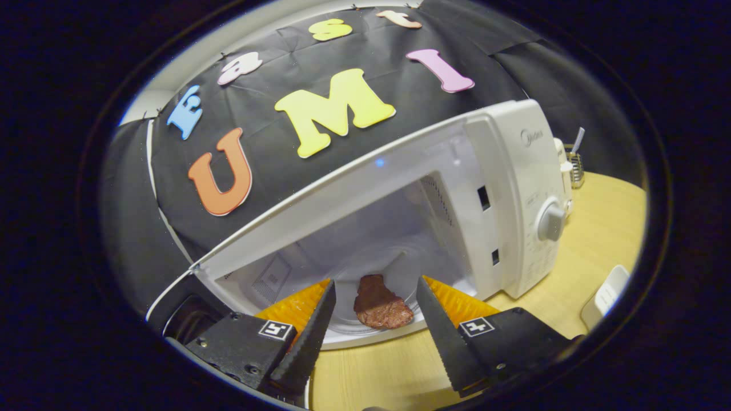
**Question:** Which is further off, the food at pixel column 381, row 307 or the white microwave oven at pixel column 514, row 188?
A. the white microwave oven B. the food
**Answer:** B. the food

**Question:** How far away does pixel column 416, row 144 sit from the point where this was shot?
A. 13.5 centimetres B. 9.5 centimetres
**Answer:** B. 9.5 centimetres

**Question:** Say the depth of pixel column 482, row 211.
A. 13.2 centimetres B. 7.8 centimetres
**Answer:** A. 13.2 centimetres

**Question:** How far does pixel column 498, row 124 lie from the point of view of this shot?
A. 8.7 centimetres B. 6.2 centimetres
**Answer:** A. 8.7 centimetres

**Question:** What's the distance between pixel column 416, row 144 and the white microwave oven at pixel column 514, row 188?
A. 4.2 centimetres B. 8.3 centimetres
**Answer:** B. 8.3 centimetres

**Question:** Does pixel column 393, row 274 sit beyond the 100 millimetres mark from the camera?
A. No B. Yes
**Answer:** B. Yes

